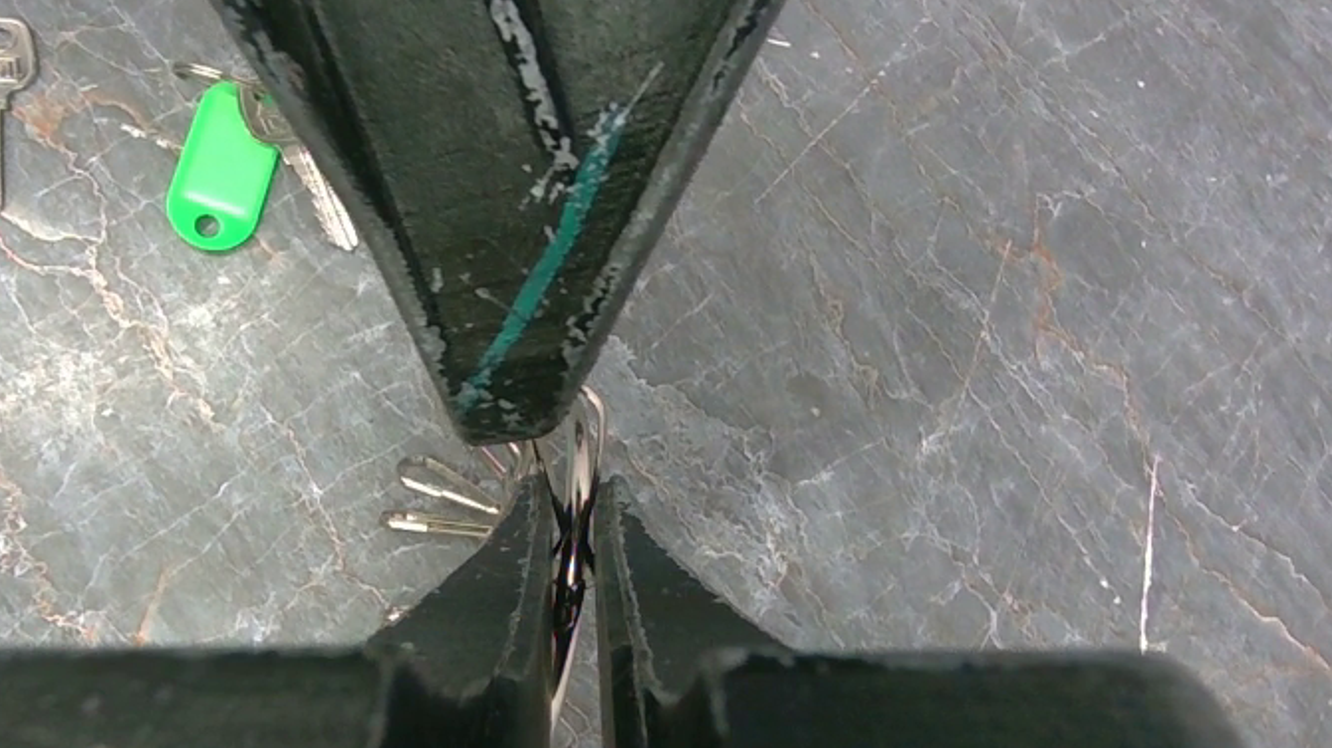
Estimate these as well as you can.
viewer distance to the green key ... 9 inches.
